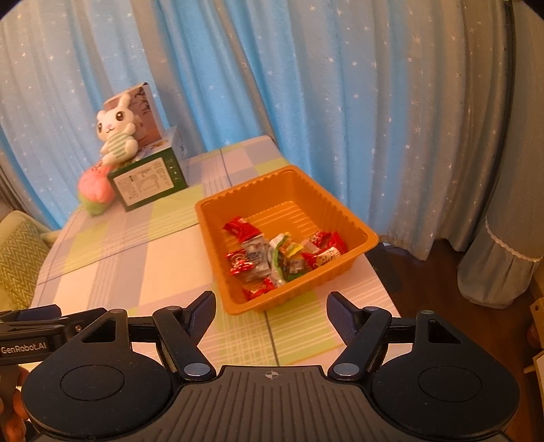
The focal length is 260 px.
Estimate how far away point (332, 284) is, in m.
0.359
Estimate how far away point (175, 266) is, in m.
0.455
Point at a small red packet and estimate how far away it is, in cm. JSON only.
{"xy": [238, 227], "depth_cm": 46.1}
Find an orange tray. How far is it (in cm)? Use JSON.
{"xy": [284, 200], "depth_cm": 52.4}
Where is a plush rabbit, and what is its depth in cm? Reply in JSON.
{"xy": [116, 128], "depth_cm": 54.7}
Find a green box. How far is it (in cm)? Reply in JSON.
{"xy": [157, 172], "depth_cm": 61.6}
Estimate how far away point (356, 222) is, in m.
0.348
